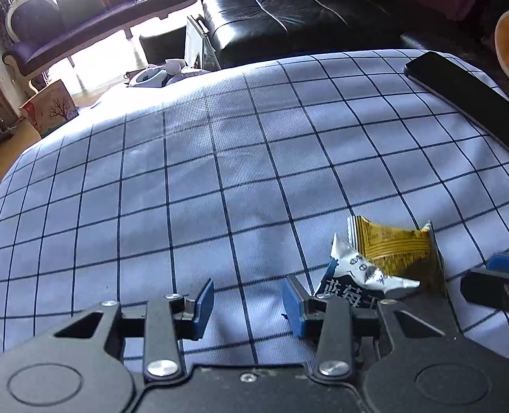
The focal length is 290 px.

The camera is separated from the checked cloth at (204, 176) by 21.2 cm.
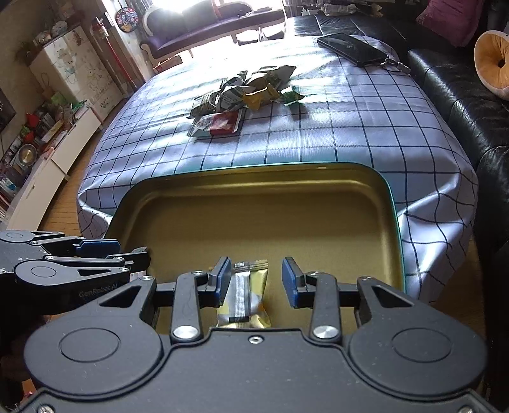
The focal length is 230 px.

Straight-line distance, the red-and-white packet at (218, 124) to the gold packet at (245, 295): 24.2 cm.
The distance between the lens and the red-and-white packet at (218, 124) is 32.3 cm.
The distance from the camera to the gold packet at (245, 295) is 18.0 cm.
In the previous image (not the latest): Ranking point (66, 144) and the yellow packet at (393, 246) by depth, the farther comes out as point (66, 144).
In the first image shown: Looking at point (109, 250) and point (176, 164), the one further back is point (176, 164).
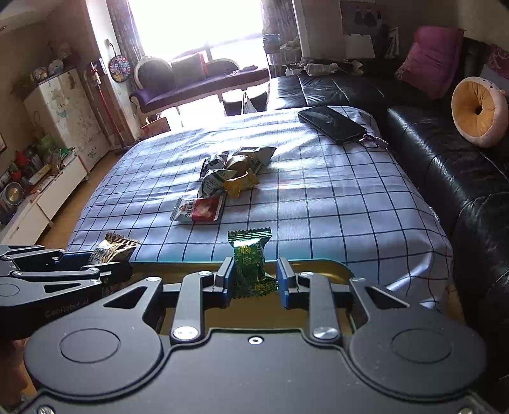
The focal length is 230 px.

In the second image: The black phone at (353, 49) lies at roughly 36.7 cm from the camera.
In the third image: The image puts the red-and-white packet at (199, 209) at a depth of 35.0 cm.
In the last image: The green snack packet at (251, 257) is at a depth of 13.6 cm.
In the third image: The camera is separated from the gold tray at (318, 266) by 23.6 cm.
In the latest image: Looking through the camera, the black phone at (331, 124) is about 45.9 cm away.
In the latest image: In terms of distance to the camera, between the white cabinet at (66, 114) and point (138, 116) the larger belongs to point (138, 116).
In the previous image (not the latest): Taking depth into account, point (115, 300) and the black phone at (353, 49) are 51.8 cm apart.
